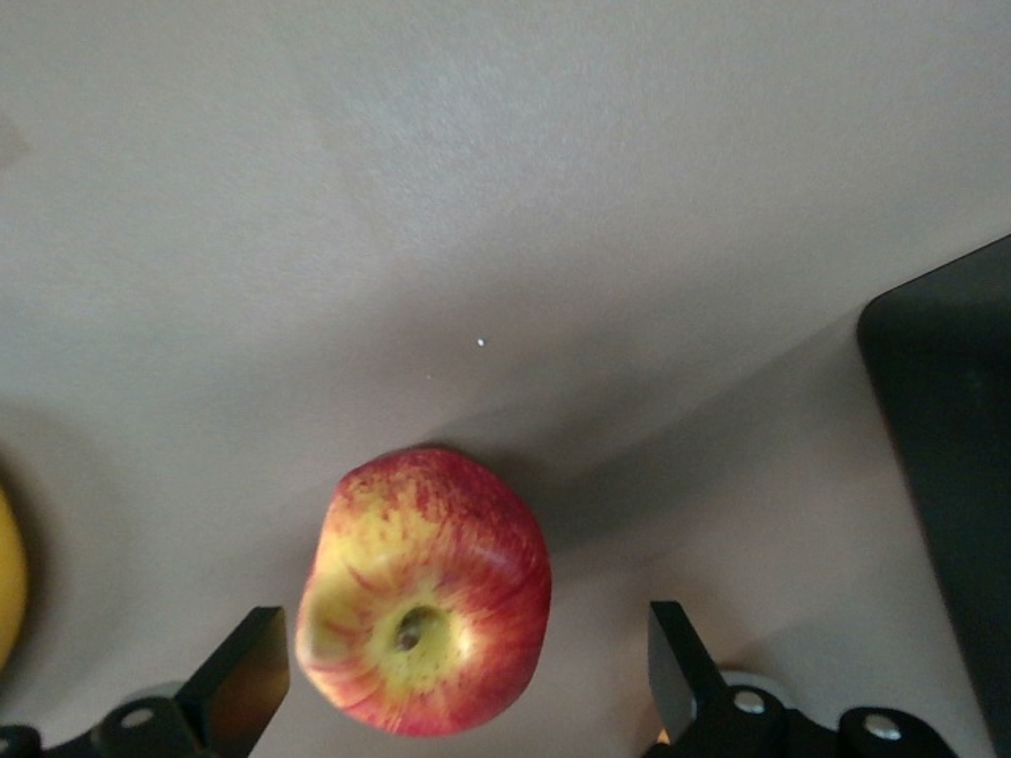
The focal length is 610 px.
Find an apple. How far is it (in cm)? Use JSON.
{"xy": [424, 592], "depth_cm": 14.7}
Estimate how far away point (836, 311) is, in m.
0.20
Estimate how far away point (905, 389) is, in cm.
18.8
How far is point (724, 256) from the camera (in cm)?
19.4
